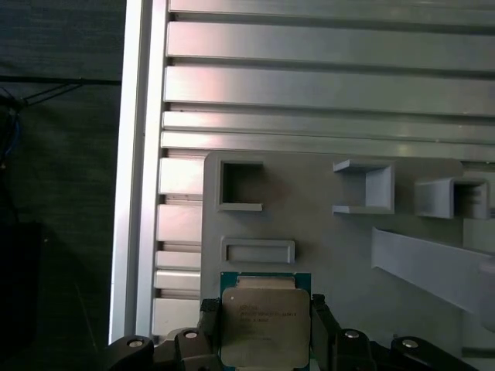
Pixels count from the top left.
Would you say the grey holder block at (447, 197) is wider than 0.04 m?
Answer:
no
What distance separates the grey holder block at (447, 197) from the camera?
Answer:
roughly 0.217 m
